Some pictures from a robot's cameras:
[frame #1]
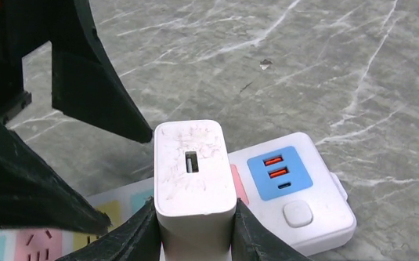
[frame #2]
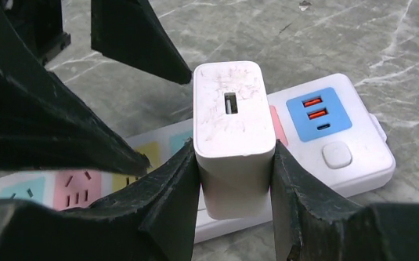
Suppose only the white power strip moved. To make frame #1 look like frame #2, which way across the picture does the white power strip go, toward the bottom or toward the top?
toward the top
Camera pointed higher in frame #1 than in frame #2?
yes
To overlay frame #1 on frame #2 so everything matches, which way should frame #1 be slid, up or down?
up
